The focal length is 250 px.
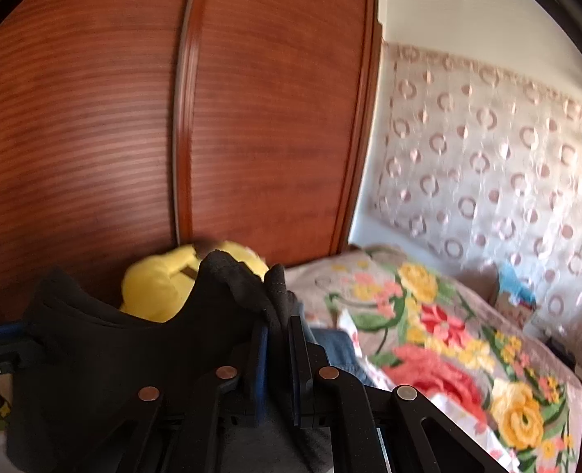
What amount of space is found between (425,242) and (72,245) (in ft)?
6.37

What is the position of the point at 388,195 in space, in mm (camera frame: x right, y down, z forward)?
(748, -326, 1856)

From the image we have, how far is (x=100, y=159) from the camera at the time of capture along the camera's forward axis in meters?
0.47

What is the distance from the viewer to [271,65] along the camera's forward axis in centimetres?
64.0

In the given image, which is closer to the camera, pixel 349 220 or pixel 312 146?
pixel 312 146

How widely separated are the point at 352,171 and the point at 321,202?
21.7 centimetres

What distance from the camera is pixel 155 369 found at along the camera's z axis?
131 mm

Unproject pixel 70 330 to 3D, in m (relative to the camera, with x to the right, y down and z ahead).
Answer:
(-0.168, 0.067, 0.130)

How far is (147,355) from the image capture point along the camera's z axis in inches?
5.47

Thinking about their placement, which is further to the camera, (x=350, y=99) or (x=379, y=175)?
(x=379, y=175)

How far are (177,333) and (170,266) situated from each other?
0.42 metres

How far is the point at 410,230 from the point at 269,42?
1.58 meters

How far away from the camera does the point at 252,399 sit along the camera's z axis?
6.7 cm

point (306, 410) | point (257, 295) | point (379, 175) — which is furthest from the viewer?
point (379, 175)

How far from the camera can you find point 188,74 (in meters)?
0.51

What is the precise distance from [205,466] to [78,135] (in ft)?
2.19

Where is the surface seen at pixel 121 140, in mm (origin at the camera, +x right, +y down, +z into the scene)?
(-403, -245, 487)

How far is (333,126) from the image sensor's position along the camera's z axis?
906 mm

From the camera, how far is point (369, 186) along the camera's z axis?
1967mm

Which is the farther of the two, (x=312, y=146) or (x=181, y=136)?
(x=312, y=146)

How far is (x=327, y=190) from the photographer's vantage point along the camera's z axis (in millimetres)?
1035

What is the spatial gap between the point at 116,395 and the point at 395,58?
2.23 metres

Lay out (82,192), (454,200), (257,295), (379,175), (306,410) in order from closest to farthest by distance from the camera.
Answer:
(306,410) < (257,295) < (82,192) < (454,200) < (379,175)
